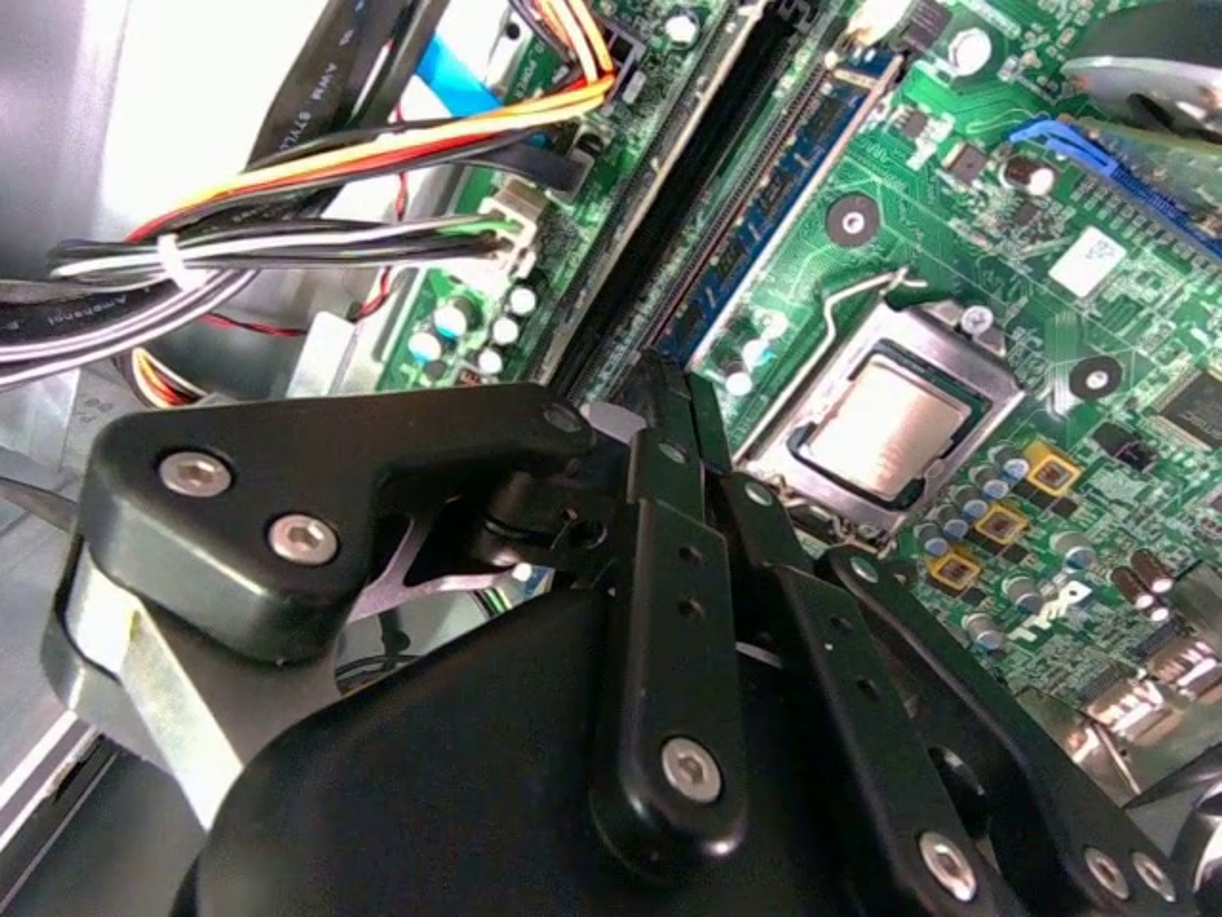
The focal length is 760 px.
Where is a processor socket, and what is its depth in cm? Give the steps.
Pixel: (867, 434)
Edge pixels: (808, 501), (957, 334)
Apparent span = sqrt((957 - 808)^2 + (501 - 334)^2) = 224 px
Actual span: about 5.6 cm
Distance from the camera = focal length * actual span / apparent span = 760 * 5.6 / 224 = 19.0 cm
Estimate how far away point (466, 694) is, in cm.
7.2
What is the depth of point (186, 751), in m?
0.069
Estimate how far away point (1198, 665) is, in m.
0.220
